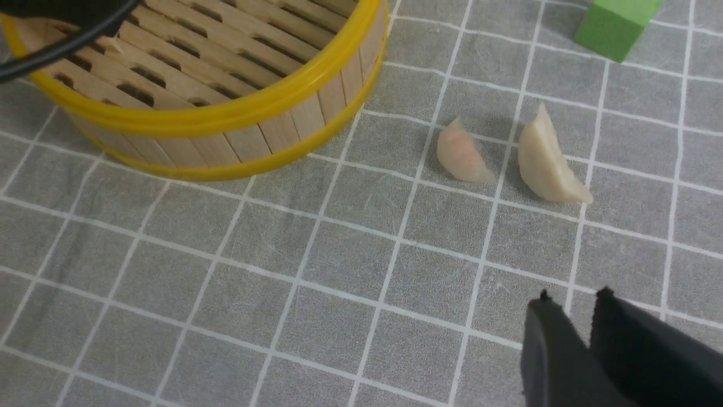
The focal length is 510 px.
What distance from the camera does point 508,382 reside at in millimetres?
266

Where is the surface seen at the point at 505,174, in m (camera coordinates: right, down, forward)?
(0.081, -0.023, 0.312)

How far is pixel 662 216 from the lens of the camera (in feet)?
0.975

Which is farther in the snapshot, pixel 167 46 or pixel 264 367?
pixel 167 46

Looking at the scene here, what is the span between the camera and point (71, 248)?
30.3 cm

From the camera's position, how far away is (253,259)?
297mm

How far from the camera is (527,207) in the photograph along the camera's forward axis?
30.3 centimetres

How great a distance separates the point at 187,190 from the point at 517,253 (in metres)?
0.201

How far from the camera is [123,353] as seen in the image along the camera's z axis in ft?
0.914

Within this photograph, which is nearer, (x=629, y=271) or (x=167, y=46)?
(x=629, y=271)

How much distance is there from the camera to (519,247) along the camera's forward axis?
0.293 metres

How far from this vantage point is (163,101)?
30.4cm

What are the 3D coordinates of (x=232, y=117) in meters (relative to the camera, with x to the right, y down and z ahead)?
(-0.071, -0.049, 0.261)

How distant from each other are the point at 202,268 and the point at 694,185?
0.957 feet

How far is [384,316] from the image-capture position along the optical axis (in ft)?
0.923

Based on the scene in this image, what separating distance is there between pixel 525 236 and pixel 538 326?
0.208 metres

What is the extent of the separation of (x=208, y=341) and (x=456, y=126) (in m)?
0.188

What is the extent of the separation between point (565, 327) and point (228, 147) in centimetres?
22.7

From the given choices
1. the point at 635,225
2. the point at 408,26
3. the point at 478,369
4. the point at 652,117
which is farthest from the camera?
the point at 408,26

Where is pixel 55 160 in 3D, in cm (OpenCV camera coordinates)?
(-20.1, -3.4, 32.8)

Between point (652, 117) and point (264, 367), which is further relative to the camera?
point (652, 117)

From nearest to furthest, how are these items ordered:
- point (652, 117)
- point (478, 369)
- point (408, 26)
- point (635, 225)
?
point (478, 369), point (635, 225), point (652, 117), point (408, 26)

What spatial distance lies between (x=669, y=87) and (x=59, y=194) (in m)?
0.390
